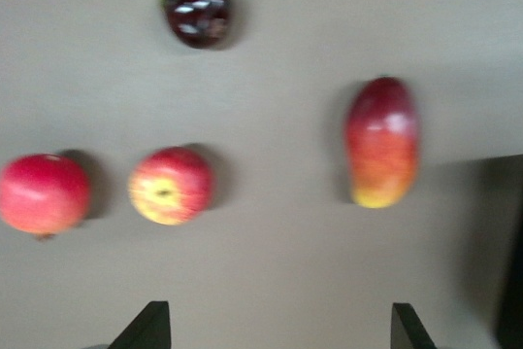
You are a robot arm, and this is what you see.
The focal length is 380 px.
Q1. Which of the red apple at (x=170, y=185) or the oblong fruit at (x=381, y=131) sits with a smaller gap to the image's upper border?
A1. the oblong fruit

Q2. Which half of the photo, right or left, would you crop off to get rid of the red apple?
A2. left

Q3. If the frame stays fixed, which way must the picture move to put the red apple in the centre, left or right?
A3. right

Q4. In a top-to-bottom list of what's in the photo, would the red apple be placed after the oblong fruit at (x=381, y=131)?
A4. yes

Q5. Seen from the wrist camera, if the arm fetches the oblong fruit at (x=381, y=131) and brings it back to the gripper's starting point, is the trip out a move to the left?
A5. no

